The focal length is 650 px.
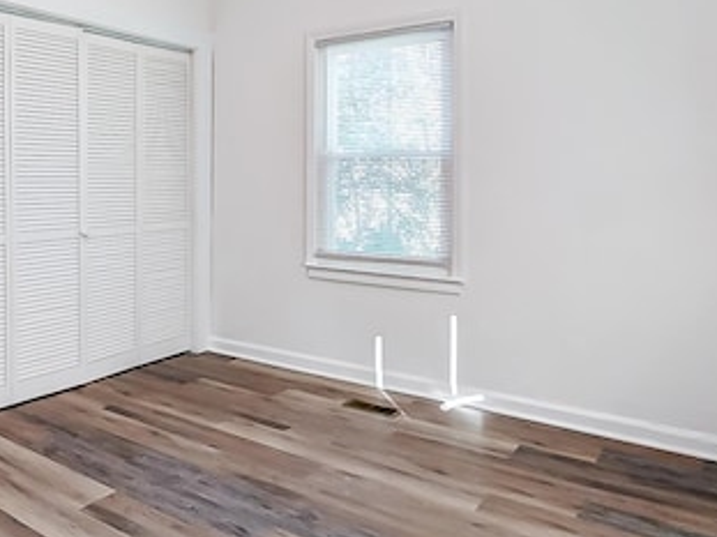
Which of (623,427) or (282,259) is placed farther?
(282,259)

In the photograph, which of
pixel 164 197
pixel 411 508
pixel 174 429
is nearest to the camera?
pixel 411 508

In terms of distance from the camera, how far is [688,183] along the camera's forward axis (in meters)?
3.12

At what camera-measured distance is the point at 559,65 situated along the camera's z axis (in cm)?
328

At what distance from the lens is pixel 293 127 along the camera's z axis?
3996mm

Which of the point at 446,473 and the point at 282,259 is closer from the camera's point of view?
the point at 446,473

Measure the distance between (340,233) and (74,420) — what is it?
1.83 m

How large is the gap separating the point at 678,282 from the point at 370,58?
1889 mm

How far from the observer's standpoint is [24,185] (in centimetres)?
313

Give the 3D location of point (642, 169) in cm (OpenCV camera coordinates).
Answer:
(122, -47, 320)

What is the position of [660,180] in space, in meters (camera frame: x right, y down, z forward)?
(1.28, -0.41, 3.17)

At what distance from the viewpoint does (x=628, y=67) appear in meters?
3.15

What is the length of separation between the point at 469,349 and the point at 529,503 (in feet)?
3.46

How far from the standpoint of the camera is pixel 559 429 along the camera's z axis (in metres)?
3.47

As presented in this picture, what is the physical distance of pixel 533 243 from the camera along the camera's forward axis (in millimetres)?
3450

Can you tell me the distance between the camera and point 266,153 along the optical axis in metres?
4.12

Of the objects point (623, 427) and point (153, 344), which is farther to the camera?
point (153, 344)

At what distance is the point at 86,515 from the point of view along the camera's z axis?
2303 millimetres

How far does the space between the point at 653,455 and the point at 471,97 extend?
180 cm

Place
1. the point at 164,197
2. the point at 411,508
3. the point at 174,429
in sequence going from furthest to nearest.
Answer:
the point at 164,197
the point at 174,429
the point at 411,508

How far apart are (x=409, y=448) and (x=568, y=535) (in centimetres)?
79

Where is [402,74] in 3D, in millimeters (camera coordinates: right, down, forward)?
(232, -1111, 3719)

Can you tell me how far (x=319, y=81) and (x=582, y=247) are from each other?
1.70 metres
